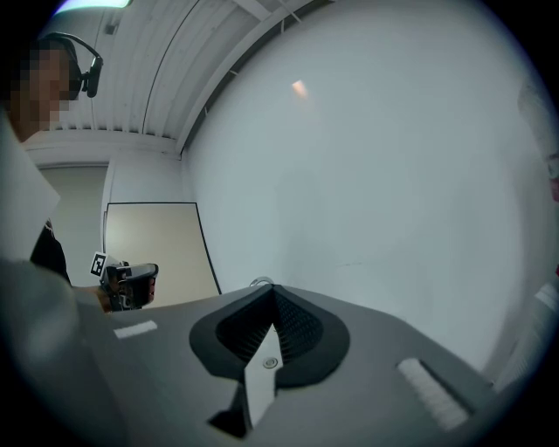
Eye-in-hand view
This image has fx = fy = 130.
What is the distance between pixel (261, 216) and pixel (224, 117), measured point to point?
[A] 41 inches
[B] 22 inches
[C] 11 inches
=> A
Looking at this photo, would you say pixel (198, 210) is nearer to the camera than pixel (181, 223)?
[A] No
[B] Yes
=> A
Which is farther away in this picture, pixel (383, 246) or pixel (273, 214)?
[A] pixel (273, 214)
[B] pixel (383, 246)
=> A
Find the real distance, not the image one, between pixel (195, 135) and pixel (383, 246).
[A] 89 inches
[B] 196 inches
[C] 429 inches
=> A
